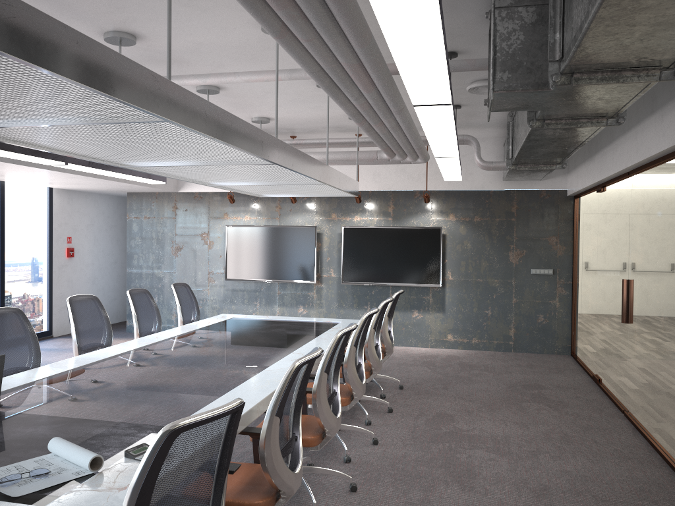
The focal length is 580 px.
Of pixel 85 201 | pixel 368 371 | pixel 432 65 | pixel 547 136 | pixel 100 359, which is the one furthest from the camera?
pixel 85 201

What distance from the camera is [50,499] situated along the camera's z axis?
7.10ft

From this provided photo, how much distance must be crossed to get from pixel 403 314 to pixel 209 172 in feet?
16.6

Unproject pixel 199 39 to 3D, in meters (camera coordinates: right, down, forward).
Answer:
(-1.13, -1.75, 4.80)

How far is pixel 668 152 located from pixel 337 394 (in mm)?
3191

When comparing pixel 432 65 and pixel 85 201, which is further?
pixel 85 201

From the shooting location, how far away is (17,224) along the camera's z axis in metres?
9.21

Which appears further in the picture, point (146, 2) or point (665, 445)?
point (665, 445)

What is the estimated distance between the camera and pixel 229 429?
6.96ft

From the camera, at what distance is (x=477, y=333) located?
925 centimetres

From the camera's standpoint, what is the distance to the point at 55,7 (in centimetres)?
416

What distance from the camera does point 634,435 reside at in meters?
5.23

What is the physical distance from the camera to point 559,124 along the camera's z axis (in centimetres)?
452

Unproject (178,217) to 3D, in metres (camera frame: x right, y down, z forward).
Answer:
(-2.81, -0.64, 10.36)

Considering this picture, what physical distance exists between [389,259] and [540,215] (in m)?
2.42

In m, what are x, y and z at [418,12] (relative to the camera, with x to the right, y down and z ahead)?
(0.26, -0.77, 1.87)

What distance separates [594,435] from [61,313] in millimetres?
8685

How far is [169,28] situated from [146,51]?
251 centimetres

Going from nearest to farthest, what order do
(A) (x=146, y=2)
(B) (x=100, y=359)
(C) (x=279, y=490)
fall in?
(C) (x=279, y=490) < (A) (x=146, y=2) < (B) (x=100, y=359)

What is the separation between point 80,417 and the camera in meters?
3.15

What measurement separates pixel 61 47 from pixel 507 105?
116 inches

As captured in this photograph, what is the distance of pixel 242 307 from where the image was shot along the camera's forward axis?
1012cm

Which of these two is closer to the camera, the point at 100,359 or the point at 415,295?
the point at 100,359
